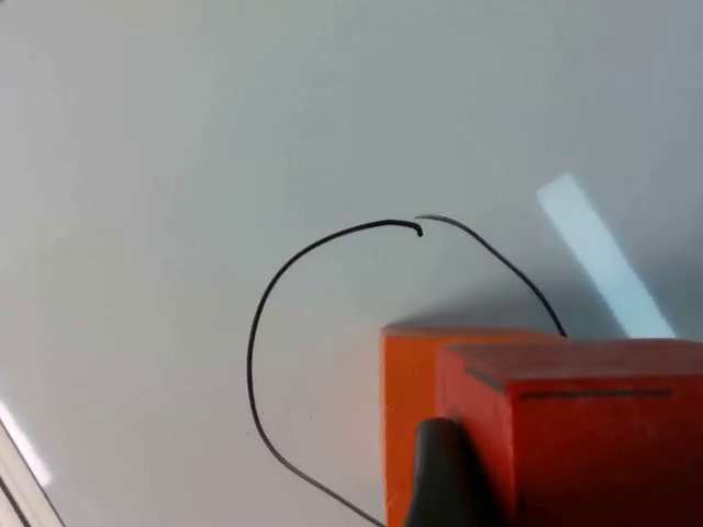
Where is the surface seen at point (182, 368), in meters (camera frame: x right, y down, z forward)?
(-0.058, 0.031, 0.228)

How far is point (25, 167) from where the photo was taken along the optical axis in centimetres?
23.4

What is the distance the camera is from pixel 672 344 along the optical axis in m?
0.125

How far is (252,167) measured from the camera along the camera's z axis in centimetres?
23.2

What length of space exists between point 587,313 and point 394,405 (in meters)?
0.087

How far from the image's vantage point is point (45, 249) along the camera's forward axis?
0.232 meters

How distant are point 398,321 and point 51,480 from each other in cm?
12.7

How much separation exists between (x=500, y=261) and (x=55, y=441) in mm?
161

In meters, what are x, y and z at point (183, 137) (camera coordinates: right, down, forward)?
(-0.059, -0.048, 0.233)

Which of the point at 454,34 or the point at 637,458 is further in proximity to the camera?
the point at 454,34

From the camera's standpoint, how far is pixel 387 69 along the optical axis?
234mm

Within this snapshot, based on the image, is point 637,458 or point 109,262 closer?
point 637,458

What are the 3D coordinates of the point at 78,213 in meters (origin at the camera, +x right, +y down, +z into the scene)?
(-0.095, -0.021, 0.232)

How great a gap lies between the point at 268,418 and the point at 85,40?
0.480 feet

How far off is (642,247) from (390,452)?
116mm

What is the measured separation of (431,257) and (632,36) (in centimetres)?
10.3

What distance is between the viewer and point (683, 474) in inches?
3.54

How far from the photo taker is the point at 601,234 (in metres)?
0.227

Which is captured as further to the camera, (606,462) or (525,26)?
(525,26)

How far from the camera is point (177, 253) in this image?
23.0 cm

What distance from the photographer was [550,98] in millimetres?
232
